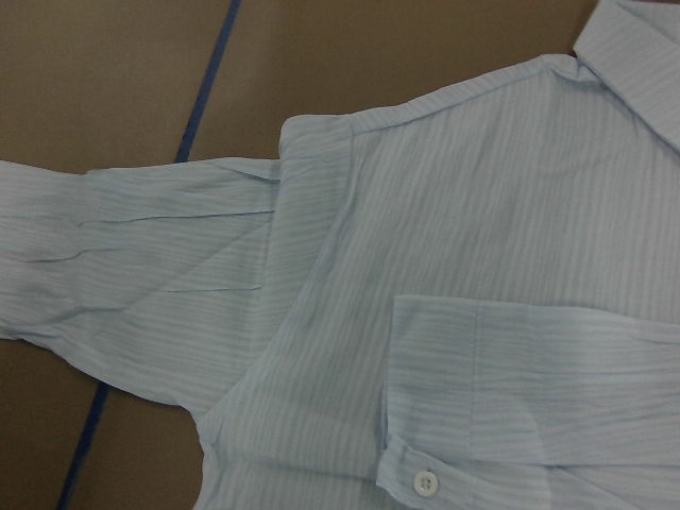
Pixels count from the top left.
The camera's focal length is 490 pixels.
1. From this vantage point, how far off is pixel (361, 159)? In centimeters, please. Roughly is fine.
Approximately 33 cm.
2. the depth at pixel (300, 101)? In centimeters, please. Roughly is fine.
Its depth is about 36 cm.
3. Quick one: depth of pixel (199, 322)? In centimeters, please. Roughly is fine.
32 cm from the camera.
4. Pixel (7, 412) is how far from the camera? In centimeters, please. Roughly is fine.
The depth is 33 cm.
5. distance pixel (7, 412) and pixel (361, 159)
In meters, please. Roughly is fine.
My estimate is 0.30 m.
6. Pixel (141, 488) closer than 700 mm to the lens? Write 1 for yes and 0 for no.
1
